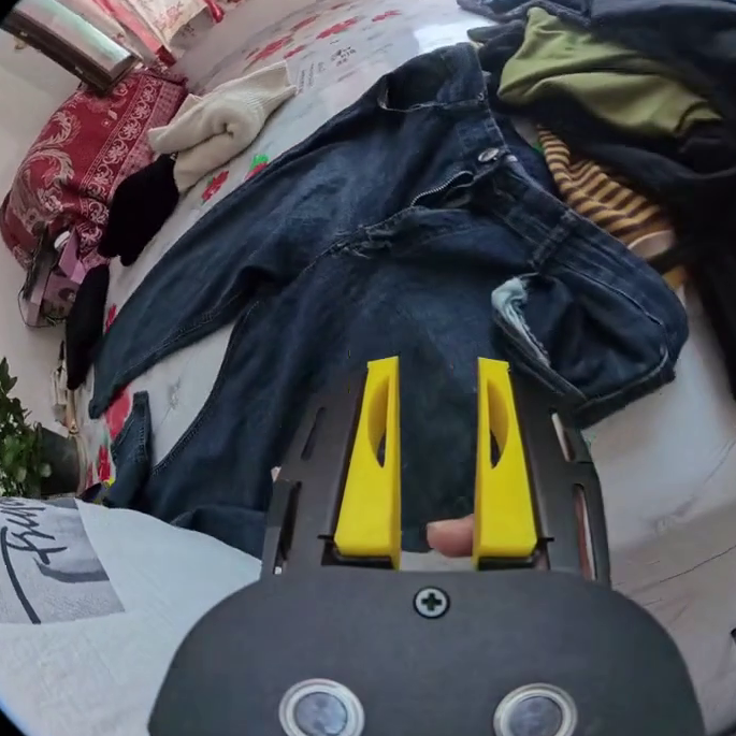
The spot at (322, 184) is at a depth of 0.327 meters.
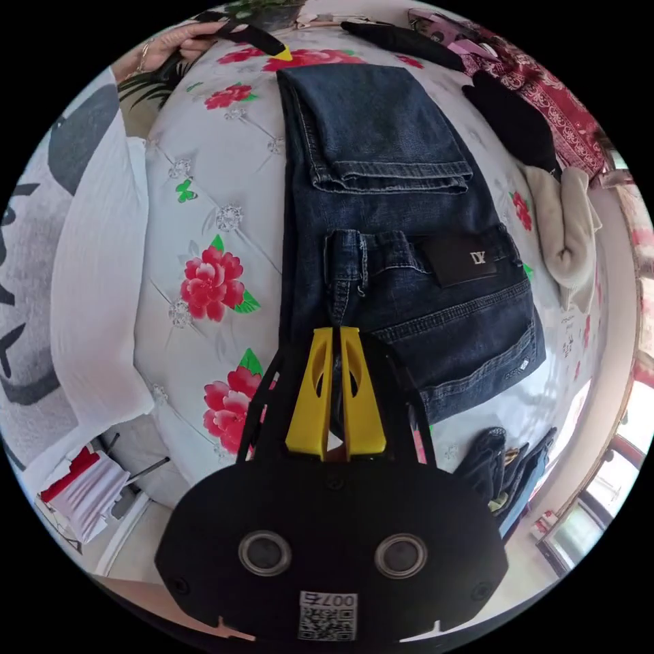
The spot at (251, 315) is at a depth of 0.185 meters.
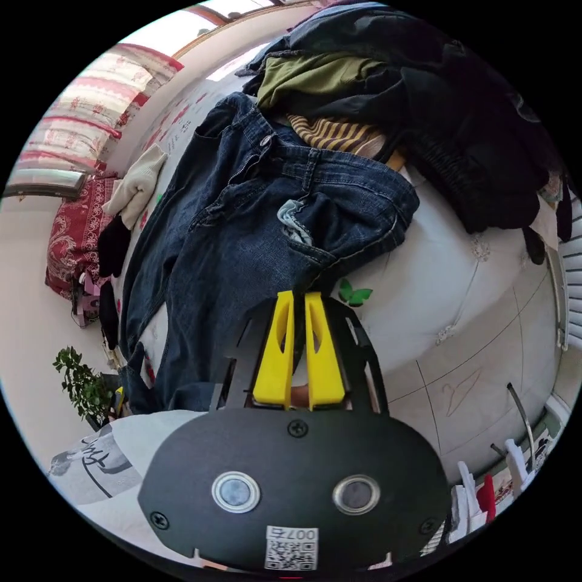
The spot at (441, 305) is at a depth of 0.128 meters.
